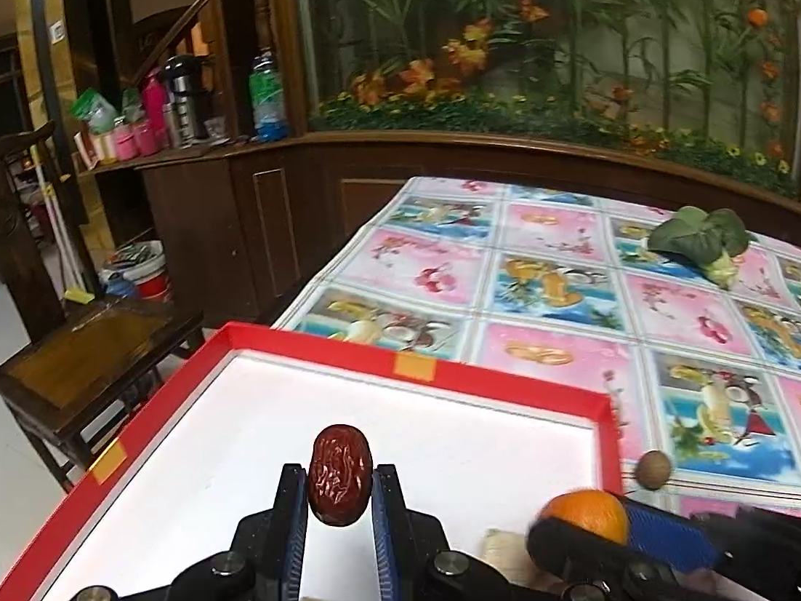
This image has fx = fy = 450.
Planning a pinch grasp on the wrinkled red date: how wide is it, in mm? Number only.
17
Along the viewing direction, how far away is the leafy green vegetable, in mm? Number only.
383
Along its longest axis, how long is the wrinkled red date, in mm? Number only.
28
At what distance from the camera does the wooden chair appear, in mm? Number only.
877
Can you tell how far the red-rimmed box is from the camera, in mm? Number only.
274
